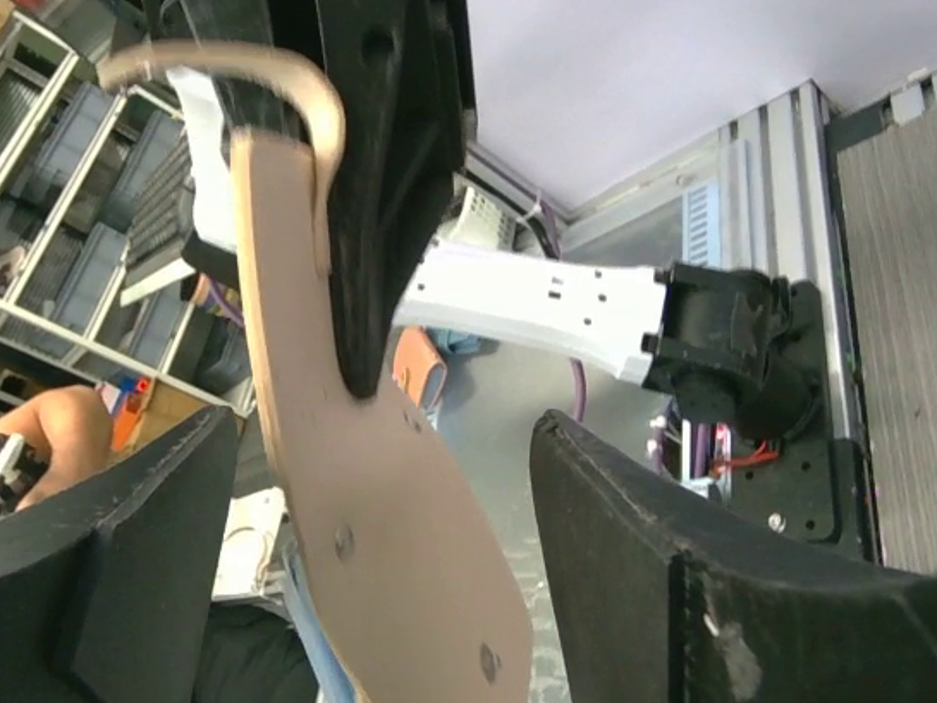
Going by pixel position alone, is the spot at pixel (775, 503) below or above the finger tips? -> below
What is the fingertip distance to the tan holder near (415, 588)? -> 46 mm
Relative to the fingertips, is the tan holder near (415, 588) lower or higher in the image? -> lower
